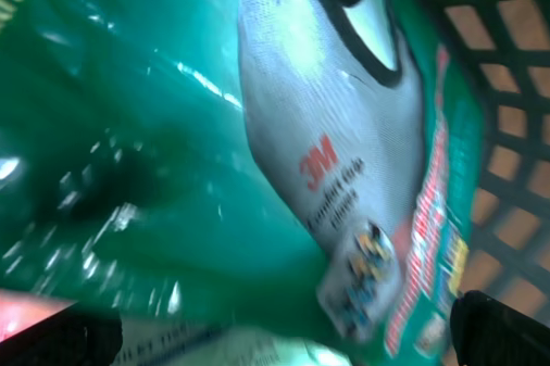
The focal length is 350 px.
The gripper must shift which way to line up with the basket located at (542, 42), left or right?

right

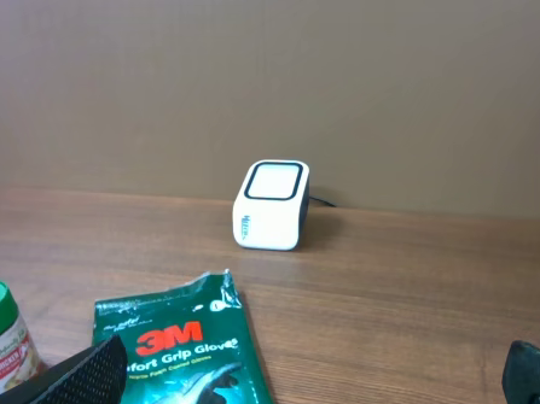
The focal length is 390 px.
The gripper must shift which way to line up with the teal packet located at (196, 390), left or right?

left

